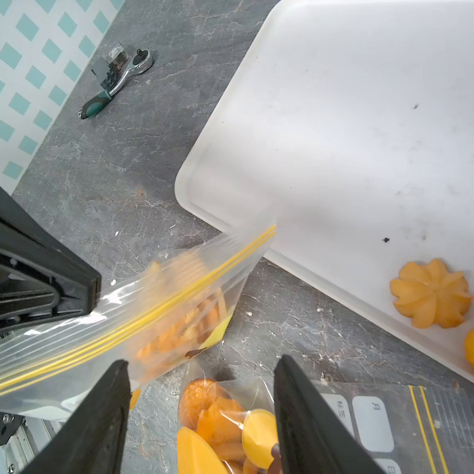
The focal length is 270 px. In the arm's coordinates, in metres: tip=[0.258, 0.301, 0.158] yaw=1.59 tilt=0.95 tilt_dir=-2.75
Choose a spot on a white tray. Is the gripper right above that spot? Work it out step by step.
White tray: pixel (398, 117)
Going straight down, the gripper lands at: (282, 364)
Error right in the picture ≈ 0.119 m
Error up in the picture ≈ 0.181 m
Picture right, in the arm's axes = (cos(yaw), sin(yaw)) = (cos(1.59), sin(1.59)) = (-0.019, 1.000)
Picture up, in the arm's axes = (-sin(yaw), cos(yaw)) = (-1.000, -0.019)
Move = error right * picture right + error up * picture up = 0.119 * (-0.019, 1.000) + 0.181 * (-1.000, -0.019) = (-0.183, 0.116) m
Target = tip + move = (0.258, 0.301) + (-0.183, 0.116) = (0.075, 0.417) m
Length of the move = sqrt((-0.183)^2 + 0.116^2) = 0.217 m
Lined up (within 0.02 m)? 0.217 >= 0.02, so no
